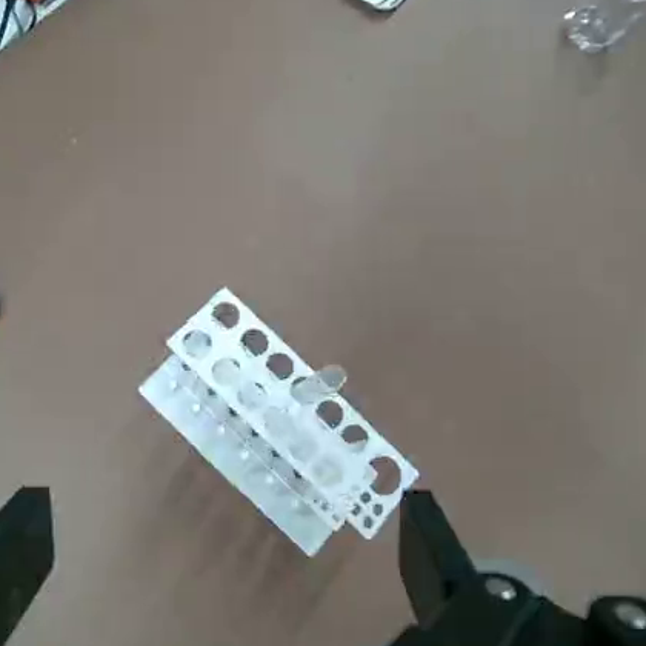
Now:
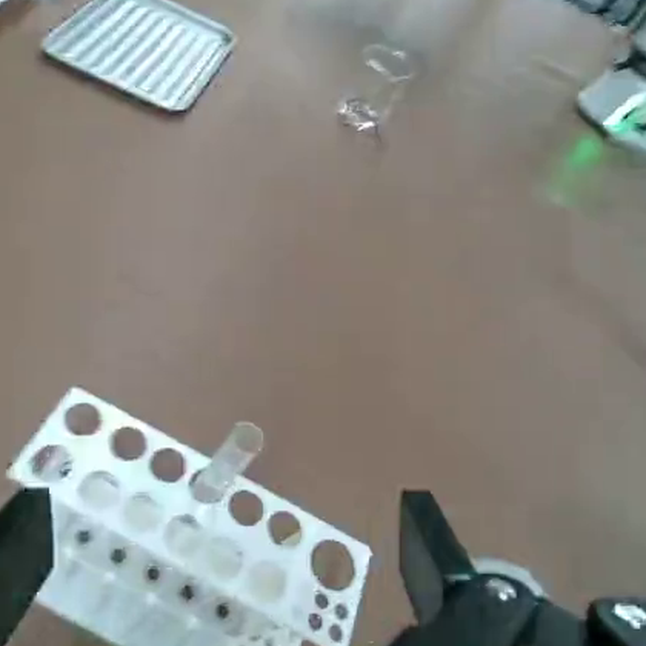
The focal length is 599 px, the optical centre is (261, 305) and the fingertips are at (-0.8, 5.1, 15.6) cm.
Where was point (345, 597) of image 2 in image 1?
[384, 501]
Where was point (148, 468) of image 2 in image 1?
[265, 364]
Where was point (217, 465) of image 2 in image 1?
[316, 379]
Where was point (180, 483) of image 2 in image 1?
[285, 382]
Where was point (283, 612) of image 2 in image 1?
[335, 495]
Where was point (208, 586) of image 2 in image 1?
[286, 459]
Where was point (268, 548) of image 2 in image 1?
[337, 447]
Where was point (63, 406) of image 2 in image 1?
[214, 301]
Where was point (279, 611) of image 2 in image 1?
[332, 493]
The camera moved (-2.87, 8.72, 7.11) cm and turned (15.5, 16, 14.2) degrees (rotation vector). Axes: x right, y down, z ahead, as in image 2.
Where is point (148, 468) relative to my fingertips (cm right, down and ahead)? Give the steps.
Same point in image 1: (265, 364)
Lens distortion: small
Without the rotation = (265, 364) rotated by (-15.5, -16, -14.2) degrees = (127, 560)
Parallax in y = 560 - 468 = 92 px
Pixels from centre = 560 - 305 = 255 px
Depth = (focal length * move down - pixels from centre * move ahead) / parallax = (599 * 8.72 - 255 * 7.11) / 92 = (5223.28 - 1813.05) / 92 = 3410.23 / 92 = 37.1 cm
Right of the camera = (x - centre x) * depth / focal length = (148 - 261) * 37.1 / 599 = -7.0 cm
Down from the camera = (y - centre y) * depth / focal length = (468 - 305) * 37.1 / 599 = 10.1 cm
Offset = (right, down, depth) - fingertips = (-7.0, 10.1, 37.1) - (-0.8, 5.1, 15.6) = (-6.2, 5.0, 21.5) cm
Would closing now pinch that exact spot? no
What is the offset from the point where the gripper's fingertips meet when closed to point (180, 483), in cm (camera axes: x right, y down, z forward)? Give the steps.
Same point in image 1: (285, 382)
Lens distortion: small
Without the rotation = (285, 382) rotated by (-15.5, -16, -14.2) degrees = (153, 573)
Parallax in y = 573 - 483 = 90 px
Pixels from centre = 573 - 305 = 268 px
Depth = (focal length * move down - pixels from centre * move ahead) / parallax = (599 * 8.72 - 268 * 7.11) / 90 = (5223.28 - 1905.48) / 90 = 3317.8 / 90 = 36.9 cm
Right of the camera = (x - centre x) * depth / focal length = (180 - 261) * 36.9 / 599 = -5.0 cm
Down from the camera = (y - centre y) * depth / focal length = (483 - 305) * 36.9 / 599 = 11.0 cm
Offset = (right, down, depth) - fingertips = (-5.0, 11.0, 36.9) - (-0.8, 5.1, 15.6) = (-4.2, 5.9, 21.3) cm
Would closing now pinch that exact spot? no
